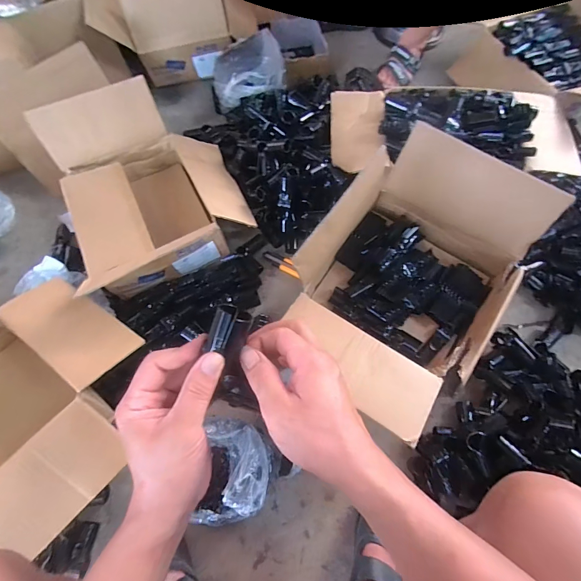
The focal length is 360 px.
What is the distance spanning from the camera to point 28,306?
668 millimetres

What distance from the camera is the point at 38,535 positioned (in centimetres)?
54.7

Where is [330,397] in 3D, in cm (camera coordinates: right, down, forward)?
(3.1, 8.1, 27.1)

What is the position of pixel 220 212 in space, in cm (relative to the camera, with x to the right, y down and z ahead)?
(-15.3, -17.2, 78.6)

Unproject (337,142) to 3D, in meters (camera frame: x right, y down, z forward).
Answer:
(0.120, -0.375, 0.907)

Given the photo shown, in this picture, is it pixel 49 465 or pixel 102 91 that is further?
pixel 102 91

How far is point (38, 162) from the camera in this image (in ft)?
2.988

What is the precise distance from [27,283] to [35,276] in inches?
0.88

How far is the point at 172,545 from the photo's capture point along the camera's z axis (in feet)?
0.936

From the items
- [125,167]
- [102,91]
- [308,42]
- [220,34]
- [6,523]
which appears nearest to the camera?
[6,523]

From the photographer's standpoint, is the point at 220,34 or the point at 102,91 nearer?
the point at 102,91

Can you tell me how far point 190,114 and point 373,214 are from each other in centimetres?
71.3

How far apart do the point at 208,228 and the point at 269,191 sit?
0.207 meters

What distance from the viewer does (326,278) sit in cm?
79.3

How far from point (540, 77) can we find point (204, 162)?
0.945m

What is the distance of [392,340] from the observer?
2.415 feet

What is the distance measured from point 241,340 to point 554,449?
596 mm

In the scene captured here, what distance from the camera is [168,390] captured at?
0.316 metres

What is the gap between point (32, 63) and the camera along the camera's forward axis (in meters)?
0.876

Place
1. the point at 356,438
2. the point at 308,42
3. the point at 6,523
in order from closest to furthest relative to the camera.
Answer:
1. the point at 356,438
2. the point at 6,523
3. the point at 308,42

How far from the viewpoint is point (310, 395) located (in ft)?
0.886

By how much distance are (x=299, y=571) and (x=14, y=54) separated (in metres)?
1.277
